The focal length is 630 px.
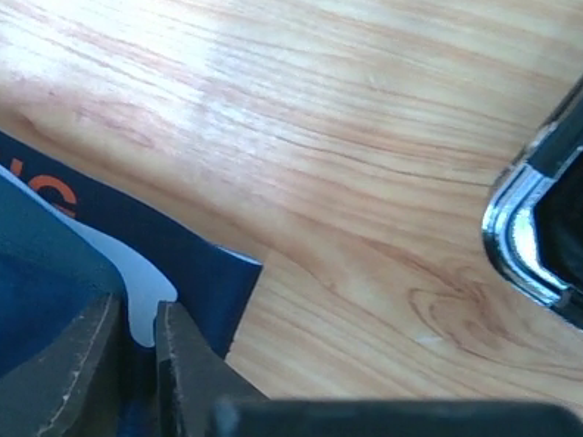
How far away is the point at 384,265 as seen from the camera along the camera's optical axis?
0.17m

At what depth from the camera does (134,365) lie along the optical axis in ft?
0.46

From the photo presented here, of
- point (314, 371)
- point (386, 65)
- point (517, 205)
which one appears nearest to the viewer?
point (517, 205)

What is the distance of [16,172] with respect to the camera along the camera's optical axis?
0.579 feet

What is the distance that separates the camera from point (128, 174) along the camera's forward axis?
0.18 metres

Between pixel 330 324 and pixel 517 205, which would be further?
pixel 330 324

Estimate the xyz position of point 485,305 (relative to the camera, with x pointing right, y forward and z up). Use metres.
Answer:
(0.045, 0.163, -0.021)

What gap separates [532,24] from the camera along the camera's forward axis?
148mm

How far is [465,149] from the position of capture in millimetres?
157

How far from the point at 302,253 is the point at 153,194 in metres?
0.05

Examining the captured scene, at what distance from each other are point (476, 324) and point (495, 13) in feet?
0.24

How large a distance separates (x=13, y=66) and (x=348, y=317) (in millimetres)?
123

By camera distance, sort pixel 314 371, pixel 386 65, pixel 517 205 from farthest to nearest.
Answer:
pixel 314 371 → pixel 386 65 → pixel 517 205

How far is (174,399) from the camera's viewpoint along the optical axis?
0.08m

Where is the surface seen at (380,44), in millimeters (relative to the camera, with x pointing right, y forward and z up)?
(20, 156, 41)

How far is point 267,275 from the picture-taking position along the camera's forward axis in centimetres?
17.6

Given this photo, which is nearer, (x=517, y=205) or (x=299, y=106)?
(x=517, y=205)

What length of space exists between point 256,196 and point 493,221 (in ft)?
0.22

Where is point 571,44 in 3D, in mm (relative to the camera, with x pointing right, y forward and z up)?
(58, 147, 36)

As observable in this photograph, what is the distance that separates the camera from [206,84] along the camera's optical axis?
168mm

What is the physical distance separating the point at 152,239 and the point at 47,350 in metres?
0.08
